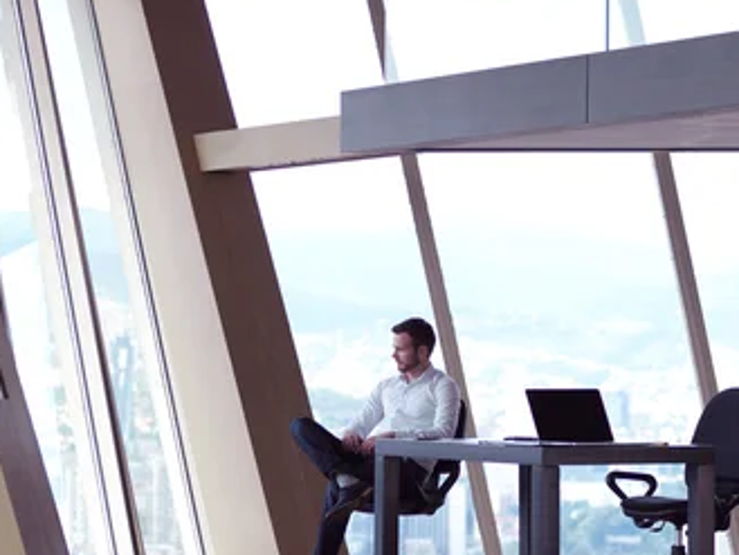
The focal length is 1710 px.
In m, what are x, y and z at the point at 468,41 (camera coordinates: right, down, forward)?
(0.50, -1.19, 8.73)

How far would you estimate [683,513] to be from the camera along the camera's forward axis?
24.7ft

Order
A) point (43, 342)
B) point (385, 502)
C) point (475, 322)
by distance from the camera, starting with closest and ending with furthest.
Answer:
point (385, 502) < point (43, 342) < point (475, 322)

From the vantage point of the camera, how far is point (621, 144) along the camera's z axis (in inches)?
364

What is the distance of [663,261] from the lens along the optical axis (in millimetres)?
10260

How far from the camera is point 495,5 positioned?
28.5ft

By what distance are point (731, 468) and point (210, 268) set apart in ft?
11.3

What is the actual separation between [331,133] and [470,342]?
173cm

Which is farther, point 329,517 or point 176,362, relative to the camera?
point 176,362

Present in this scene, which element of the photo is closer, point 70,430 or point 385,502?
point 385,502

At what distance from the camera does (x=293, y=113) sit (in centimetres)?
1042

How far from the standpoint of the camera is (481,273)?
10.4m

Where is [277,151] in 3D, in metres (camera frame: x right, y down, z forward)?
(-0.52, -0.71, 9.72)

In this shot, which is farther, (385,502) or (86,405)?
(86,405)

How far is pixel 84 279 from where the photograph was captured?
9109 mm

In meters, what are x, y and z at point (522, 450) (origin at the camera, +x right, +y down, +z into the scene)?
(0.60, 0.68, 6.72)

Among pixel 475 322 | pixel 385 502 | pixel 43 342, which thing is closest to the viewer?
pixel 385 502

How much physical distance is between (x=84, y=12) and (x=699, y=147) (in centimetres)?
360

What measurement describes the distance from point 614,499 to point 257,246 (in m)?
2.64

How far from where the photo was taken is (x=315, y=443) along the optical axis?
7.80m

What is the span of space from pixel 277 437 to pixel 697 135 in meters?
3.02

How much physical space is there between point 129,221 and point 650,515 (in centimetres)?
390

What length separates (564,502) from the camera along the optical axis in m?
10.3
